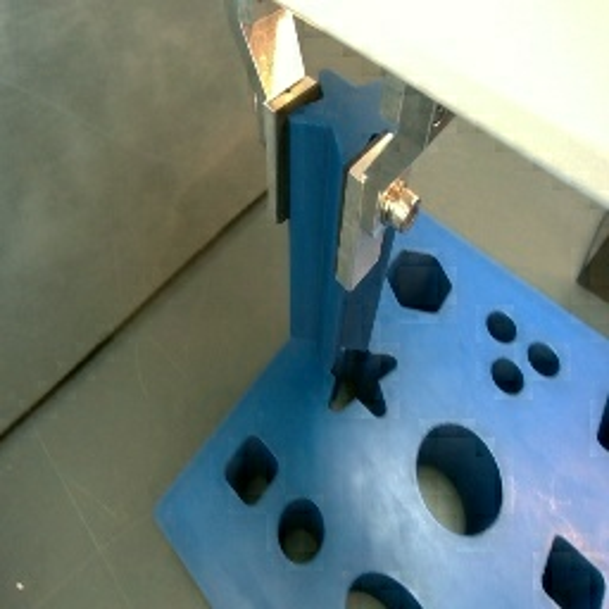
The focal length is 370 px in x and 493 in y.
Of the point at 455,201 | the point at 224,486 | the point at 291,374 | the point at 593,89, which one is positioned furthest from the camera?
the point at 455,201

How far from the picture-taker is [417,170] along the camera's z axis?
378mm

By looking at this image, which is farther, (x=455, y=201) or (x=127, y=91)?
(x=455, y=201)

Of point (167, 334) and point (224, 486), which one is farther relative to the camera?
point (167, 334)

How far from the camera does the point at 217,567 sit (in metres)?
0.169

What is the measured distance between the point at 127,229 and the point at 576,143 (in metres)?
0.283

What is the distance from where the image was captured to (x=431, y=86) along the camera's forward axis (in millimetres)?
75

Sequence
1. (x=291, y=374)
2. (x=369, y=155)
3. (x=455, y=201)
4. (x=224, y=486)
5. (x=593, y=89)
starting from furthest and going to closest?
(x=455, y=201)
(x=291, y=374)
(x=224, y=486)
(x=369, y=155)
(x=593, y=89)

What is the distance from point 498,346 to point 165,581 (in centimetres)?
22.1

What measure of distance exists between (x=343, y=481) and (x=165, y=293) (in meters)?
0.190

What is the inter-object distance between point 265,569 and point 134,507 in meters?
0.104

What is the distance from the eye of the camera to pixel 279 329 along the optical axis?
11.36 inches

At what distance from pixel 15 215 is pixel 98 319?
7.2 cm

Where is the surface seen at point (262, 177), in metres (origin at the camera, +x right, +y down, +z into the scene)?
(-0.032, -0.092, 0.351)

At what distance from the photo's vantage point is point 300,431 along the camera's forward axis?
19.9 centimetres

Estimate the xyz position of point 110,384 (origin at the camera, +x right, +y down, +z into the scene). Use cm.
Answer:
(-13.4, 4.1, 26.5)

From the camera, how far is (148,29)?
0.945 ft

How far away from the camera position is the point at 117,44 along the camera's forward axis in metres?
0.276

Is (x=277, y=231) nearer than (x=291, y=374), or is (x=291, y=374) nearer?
(x=291, y=374)

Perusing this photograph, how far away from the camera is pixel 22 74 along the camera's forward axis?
9.63 inches

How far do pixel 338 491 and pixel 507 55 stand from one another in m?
0.157

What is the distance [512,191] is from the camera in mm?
365

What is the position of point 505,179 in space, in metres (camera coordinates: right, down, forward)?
(0.210, -0.097, 0.374)
